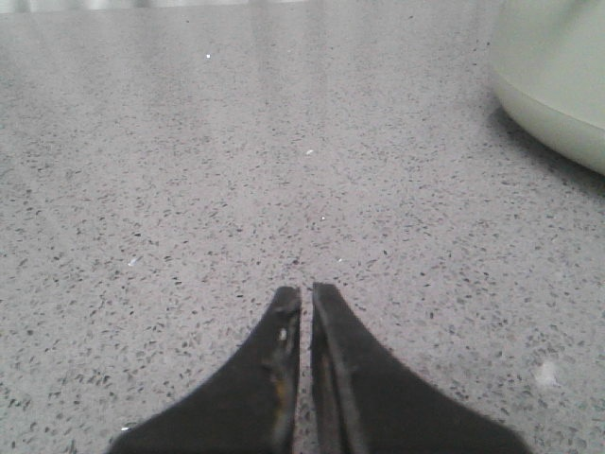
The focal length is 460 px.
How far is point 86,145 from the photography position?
29.2cm

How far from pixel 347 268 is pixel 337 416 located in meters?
0.132

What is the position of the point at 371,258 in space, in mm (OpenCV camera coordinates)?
(29, 21, 198)

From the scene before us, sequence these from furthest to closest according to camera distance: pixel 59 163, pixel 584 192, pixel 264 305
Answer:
pixel 59 163
pixel 584 192
pixel 264 305

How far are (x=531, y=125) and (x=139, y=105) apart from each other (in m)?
0.259

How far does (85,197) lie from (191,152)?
0.064m

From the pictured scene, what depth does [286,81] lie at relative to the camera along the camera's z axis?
372 millimetres

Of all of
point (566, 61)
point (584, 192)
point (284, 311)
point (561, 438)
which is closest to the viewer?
point (284, 311)

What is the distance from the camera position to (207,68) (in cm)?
40.3

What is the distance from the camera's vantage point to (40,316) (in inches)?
6.98

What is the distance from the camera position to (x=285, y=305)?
9.9 centimetres

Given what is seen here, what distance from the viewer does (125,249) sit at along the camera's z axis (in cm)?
20.8

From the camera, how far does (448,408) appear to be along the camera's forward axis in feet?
0.201

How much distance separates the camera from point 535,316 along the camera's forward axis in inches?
6.73

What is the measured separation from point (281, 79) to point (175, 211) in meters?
0.185

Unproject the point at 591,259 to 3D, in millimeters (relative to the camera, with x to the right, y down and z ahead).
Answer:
(119, 21, 195)

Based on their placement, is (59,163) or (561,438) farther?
(59,163)

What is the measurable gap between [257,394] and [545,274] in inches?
6.30

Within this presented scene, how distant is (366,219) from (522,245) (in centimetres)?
6.8

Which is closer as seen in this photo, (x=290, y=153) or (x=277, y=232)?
(x=277, y=232)

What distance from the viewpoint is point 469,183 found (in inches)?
9.56

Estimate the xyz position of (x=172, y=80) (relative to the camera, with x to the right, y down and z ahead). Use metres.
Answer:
(-0.106, -0.104, 0.382)

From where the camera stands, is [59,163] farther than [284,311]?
Yes
